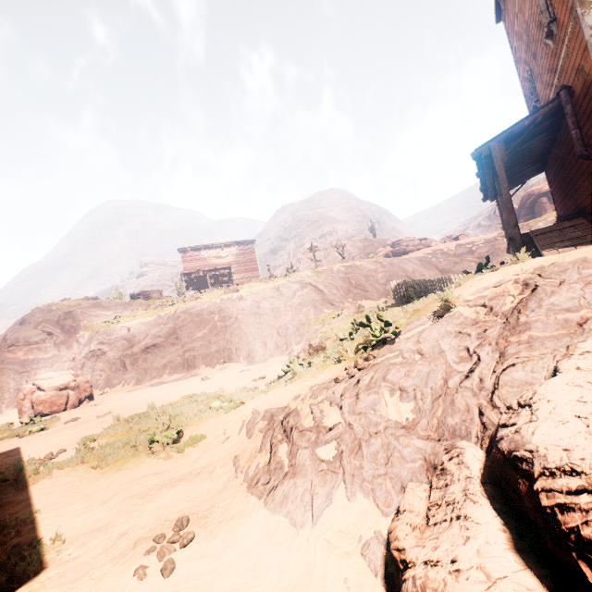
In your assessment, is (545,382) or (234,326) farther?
(234,326)

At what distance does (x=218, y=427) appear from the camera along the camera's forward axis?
21.3 ft

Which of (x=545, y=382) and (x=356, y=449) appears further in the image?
(x=356, y=449)

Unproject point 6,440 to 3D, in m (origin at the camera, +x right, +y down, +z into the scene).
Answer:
(-10.36, 5.19, 10.61)

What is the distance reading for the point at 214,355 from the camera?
66.9ft

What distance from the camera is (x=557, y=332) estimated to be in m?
2.78

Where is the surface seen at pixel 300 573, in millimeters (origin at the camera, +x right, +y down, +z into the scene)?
(38, 2506, 2678)

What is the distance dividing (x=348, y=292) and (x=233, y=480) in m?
20.8

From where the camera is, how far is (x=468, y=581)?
141cm

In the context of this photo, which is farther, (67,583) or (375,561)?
(67,583)

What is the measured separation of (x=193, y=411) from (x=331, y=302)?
15744 millimetres

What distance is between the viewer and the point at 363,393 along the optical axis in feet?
13.5

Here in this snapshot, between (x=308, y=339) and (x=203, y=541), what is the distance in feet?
29.9

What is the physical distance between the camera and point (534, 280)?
346 centimetres

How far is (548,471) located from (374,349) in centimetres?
396

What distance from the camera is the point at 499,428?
212 cm

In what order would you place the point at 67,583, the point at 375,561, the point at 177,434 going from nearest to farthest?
the point at 375,561 → the point at 67,583 → the point at 177,434

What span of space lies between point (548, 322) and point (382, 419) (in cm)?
197

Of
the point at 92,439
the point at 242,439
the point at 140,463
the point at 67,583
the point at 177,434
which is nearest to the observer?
the point at 67,583

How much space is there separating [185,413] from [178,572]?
22.6 feet

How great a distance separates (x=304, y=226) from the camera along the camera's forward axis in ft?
242

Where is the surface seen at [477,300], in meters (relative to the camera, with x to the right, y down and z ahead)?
(2.52, 0.06, 4.10)

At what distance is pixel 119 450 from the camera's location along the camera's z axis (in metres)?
6.64
